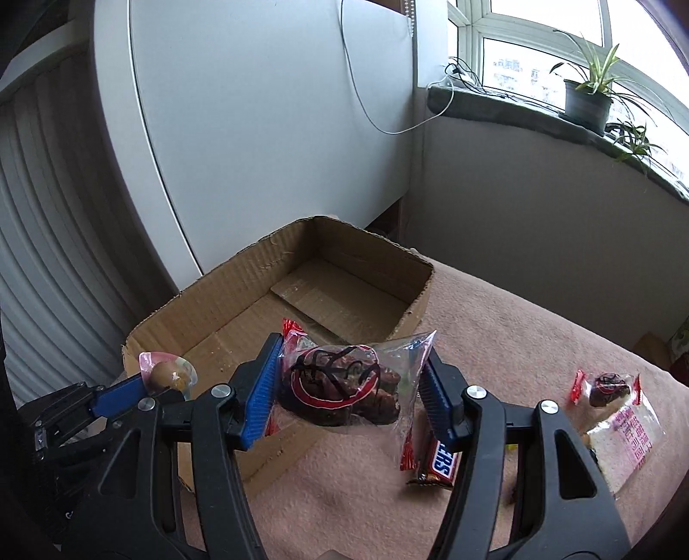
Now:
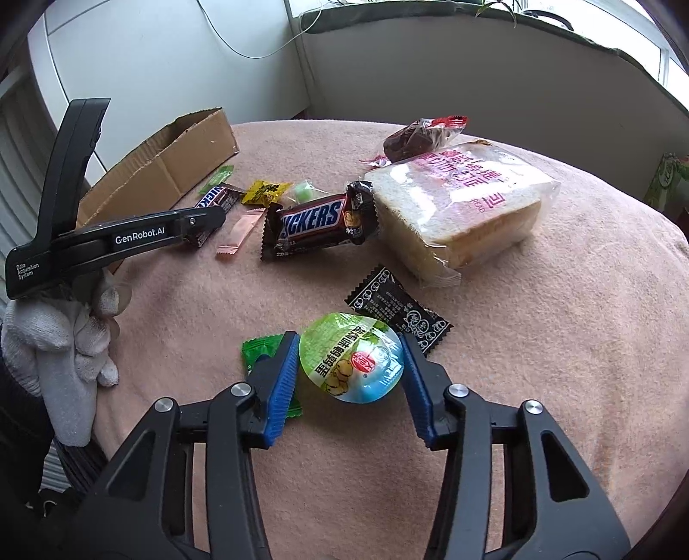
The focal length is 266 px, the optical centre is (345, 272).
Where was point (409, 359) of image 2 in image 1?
on the gripper
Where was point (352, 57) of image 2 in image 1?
[473, 159]
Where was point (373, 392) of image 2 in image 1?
out of view
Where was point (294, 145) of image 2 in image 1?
[498, 341]
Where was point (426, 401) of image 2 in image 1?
on the gripper
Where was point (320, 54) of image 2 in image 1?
[439, 142]
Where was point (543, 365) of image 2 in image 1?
out of view
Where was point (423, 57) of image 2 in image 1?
[544, 183]
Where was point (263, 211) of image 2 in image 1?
hidden
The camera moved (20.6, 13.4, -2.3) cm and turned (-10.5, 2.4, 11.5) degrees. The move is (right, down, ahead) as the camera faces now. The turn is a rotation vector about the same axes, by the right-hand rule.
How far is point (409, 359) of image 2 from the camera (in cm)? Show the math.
In image 1: it moves with the camera, so can't triangulate
Depth ≈ 9.6 cm
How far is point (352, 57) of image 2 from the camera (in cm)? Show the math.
In image 1: (473, 159)
Lens distortion: too large to triangulate
Depth ≈ 53.4 cm
